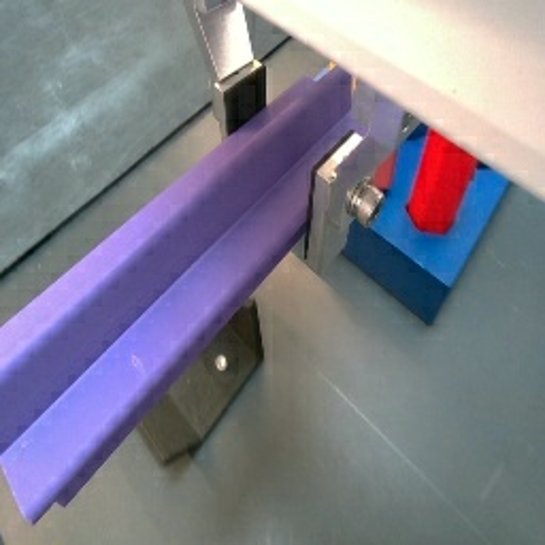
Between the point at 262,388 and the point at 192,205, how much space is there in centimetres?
20.7

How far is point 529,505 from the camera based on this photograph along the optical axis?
0.784 ft

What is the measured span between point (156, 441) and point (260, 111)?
0.198 m

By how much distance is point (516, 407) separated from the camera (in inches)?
10.60

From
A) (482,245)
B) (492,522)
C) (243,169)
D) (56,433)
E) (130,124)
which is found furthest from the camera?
(130,124)

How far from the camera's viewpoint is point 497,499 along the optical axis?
0.242 meters

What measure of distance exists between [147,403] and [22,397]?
32mm

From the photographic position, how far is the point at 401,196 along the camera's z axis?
314 mm

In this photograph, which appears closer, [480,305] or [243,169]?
[243,169]

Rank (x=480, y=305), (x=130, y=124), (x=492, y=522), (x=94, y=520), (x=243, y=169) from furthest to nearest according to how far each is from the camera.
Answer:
(x=130, y=124), (x=480, y=305), (x=94, y=520), (x=492, y=522), (x=243, y=169)

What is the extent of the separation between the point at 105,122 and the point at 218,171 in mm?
374

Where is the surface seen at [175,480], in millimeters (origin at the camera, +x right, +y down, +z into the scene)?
(-73, 126, 267)

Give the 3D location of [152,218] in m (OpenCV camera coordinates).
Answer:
(-0.037, -0.013, 0.108)

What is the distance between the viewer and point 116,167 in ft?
1.388

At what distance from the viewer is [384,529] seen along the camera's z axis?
0.240m

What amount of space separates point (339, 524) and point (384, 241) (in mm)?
176

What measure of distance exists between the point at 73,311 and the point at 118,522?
0.731 ft

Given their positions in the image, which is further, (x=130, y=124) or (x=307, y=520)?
(x=130, y=124)

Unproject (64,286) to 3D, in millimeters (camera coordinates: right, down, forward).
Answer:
(-59, 3, 97)

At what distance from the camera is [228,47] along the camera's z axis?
12.8cm

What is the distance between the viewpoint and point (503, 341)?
0.967 ft

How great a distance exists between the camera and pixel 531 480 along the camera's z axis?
246 mm

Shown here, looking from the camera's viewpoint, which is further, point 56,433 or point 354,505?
point 354,505
